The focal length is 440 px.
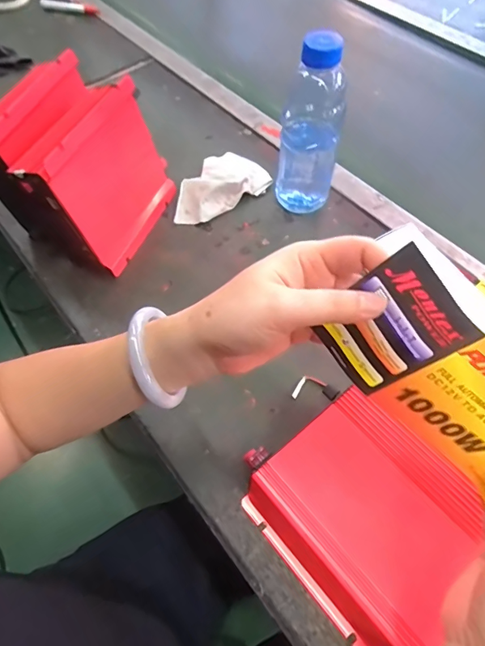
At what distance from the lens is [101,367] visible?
0.33 m

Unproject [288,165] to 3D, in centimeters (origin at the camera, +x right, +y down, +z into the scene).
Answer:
(5.7, -19.7, 55.4)

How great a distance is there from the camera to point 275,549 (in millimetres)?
399

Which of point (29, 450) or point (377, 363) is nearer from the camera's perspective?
point (377, 363)

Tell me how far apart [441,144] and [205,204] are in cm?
50.5

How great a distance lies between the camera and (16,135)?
47.2 cm

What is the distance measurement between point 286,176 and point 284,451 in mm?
351

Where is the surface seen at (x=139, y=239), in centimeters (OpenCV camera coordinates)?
(-13.5, -11.0, 57.4)

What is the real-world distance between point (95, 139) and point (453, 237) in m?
0.76

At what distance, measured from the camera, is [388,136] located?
0.82 metres

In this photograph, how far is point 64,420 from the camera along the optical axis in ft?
1.14

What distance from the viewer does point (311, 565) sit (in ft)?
1.25

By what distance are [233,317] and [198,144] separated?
492 millimetres

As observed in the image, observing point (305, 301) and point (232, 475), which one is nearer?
point (305, 301)

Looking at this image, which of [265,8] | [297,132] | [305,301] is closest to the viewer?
[305,301]

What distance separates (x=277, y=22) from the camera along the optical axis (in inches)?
49.06

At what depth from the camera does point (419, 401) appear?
0.863ft

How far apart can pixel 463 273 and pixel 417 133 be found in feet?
1.42

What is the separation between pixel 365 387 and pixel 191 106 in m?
0.63

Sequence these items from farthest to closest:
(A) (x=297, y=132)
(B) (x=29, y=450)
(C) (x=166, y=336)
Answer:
1. (A) (x=297, y=132)
2. (B) (x=29, y=450)
3. (C) (x=166, y=336)

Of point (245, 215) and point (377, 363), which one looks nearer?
point (377, 363)

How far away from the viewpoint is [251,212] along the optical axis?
611 mm

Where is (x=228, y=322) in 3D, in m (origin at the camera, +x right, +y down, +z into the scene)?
(-0.009, 0.000, 0.258)
